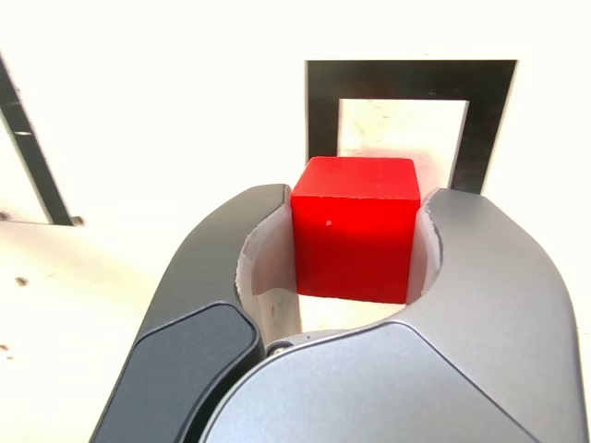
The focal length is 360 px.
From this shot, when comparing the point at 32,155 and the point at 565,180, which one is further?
the point at 32,155

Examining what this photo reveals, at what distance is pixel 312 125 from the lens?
194mm

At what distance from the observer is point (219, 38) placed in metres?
0.178

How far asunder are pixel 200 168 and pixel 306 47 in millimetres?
93

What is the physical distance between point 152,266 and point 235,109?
5.52 inches

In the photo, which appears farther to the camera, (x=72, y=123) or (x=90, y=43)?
(x=72, y=123)

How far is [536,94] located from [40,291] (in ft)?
1.248

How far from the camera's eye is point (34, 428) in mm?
459

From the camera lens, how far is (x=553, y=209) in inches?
7.79

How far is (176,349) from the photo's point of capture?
0.067m

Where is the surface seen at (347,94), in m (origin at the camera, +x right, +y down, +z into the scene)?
(0.028, -0.065, 0.183)

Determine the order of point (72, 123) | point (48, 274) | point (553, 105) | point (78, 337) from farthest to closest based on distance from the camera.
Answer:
point (78, 337) > point (48, 274) > point (72, 123) > point (553, 105)

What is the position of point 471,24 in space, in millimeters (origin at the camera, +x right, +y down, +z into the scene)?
(80, -88, 159)

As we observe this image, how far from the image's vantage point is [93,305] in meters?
0.305

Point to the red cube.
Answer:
[355, 227]

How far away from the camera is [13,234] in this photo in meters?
0.276

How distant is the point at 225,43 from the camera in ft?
0.589

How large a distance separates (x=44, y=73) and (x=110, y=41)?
0.049m
